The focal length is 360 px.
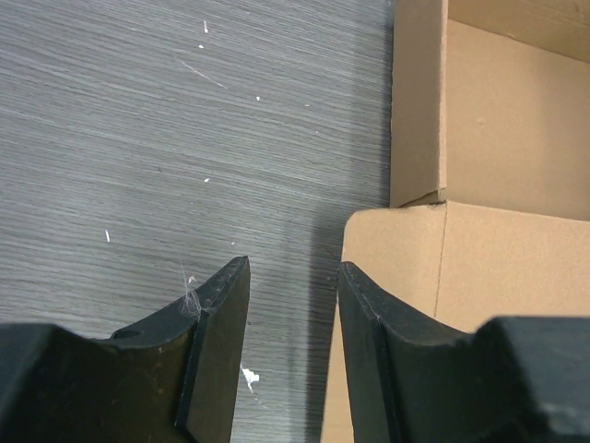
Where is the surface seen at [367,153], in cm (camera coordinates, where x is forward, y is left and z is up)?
(27.1, -5.4, 5.2)

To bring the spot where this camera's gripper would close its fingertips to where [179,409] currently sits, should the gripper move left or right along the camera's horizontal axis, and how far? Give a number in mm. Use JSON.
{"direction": "left", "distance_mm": 19}

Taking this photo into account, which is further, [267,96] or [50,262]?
[267,96]

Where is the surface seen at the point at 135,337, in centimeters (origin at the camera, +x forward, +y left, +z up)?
(6.9, 3.1, -2.2)

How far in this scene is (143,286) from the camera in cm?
21.5

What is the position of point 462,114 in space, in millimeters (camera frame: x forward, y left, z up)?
(298, -139, 90)

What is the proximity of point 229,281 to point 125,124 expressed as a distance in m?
0.171

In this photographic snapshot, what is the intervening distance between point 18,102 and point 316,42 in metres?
0.209

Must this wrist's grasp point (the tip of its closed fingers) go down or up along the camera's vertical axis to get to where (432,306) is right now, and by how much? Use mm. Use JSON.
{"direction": "down", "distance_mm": 29}

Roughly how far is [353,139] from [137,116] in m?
0.152

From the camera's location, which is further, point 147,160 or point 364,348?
point 147,160

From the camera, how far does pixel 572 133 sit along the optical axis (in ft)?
1.063

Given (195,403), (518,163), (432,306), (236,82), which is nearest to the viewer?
(195,403)

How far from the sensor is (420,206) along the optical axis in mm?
201

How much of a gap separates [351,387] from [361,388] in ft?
0.055

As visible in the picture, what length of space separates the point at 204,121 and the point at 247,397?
18.0 centimetres

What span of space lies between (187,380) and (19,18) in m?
0.281

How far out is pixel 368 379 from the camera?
3.44 inches

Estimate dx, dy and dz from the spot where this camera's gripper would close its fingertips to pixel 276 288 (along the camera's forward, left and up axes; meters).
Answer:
(0.083, 0.010, -0.025)

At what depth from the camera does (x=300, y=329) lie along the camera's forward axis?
0.757ft

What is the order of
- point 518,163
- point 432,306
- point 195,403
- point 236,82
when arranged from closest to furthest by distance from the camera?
point 195,403 → point 432,306 → point 236,82 → point 518,163

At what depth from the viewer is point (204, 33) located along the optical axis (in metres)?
0.261

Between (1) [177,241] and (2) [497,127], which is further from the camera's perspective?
(2) [497,127]

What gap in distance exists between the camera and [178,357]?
2.46 inches

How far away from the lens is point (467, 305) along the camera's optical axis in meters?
0.199

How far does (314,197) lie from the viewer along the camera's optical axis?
0.830ft

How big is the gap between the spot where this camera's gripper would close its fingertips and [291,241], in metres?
0.093
